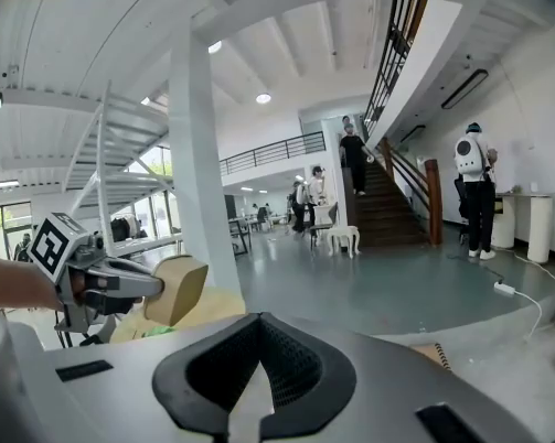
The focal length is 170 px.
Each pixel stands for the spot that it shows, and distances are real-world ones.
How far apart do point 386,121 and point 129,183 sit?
4.642 meters

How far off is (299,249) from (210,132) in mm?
2540

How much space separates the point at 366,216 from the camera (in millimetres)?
3101

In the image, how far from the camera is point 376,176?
3877mm

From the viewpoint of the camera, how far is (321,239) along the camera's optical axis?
3.415m

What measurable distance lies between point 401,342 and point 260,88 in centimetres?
744.3

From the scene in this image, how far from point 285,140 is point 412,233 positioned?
17.249ft

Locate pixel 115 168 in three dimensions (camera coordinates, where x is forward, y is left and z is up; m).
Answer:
(1.280, 1.699, 0.591)

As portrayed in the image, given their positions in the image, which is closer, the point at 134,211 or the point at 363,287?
the point at 363,287

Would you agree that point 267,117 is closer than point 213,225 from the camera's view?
No

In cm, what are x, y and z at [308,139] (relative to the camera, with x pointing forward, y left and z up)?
(598.4, -119.0, 311.5)

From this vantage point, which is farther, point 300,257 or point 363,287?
point 300,257

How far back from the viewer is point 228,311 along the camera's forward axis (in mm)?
619

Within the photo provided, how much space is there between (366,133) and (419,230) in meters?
4.641

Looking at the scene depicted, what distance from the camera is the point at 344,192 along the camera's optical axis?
249.7 centimetres

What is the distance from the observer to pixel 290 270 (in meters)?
2.144

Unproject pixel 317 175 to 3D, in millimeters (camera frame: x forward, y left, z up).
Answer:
(3601, -879, 1011)

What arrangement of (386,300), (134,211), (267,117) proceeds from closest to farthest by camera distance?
(386,300) → (134,211) → (267,117)

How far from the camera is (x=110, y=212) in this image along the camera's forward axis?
1499 millimetres

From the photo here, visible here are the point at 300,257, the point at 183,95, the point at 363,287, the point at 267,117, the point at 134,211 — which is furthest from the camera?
the point at 267,117

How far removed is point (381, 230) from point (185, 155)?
10.143 ft

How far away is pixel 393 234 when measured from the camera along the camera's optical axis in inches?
102.69

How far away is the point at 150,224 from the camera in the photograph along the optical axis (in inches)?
213.61
